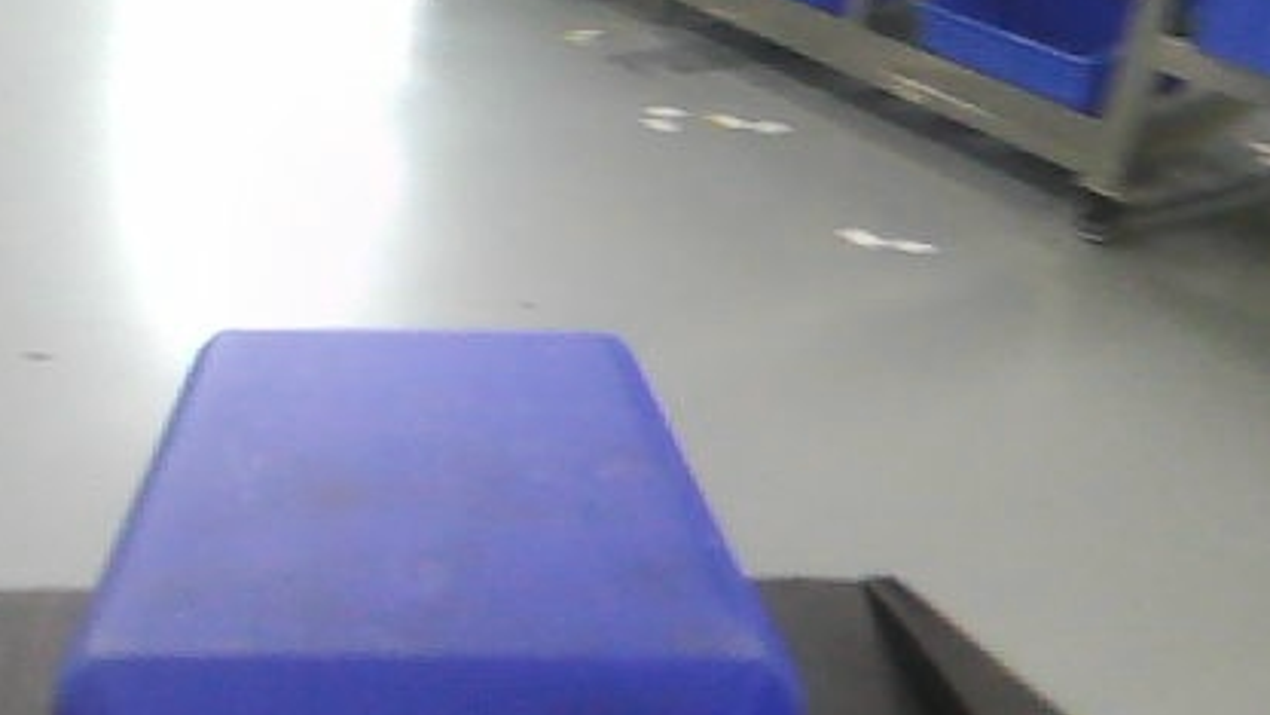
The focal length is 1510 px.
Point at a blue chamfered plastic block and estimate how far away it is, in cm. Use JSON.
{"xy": [428, 689], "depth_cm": 8.2}
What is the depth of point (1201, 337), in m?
2.356
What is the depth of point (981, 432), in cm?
208.7
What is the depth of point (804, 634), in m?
0.102
